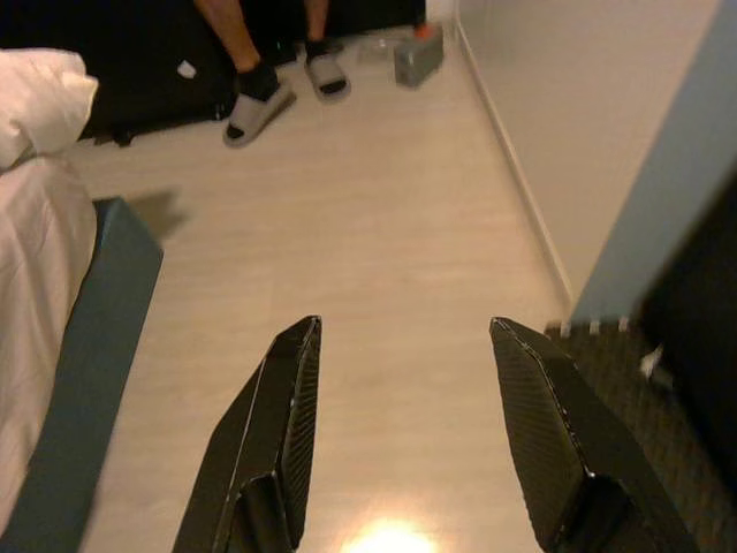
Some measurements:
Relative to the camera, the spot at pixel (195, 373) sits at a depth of 908 mm.
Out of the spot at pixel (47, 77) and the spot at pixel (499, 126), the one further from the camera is the spot at pixel (499, 126).
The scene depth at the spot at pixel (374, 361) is 875 mm.
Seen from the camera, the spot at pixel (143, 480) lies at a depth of 806 mm.
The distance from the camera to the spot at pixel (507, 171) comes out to 1148 mm.
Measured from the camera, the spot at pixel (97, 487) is 813 mm away.
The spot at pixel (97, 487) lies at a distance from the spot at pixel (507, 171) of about 1059 mm.
